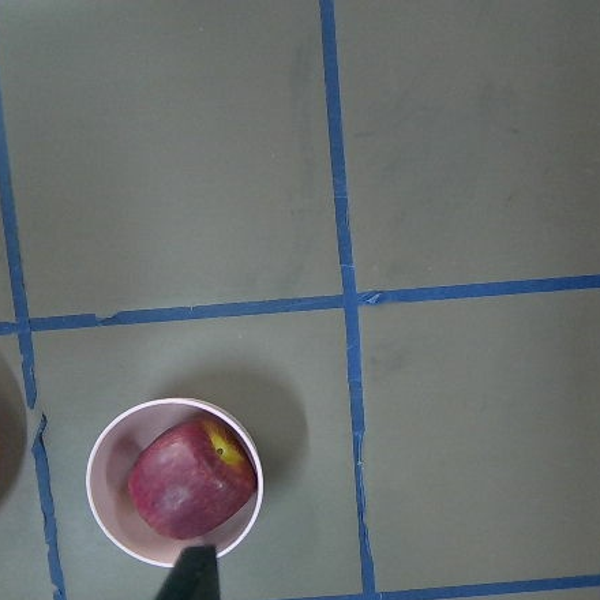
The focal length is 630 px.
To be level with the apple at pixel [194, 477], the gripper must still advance 242mm.
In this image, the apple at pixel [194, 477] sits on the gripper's left.
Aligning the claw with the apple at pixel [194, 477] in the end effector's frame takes 121mm to the left and 64mm down.
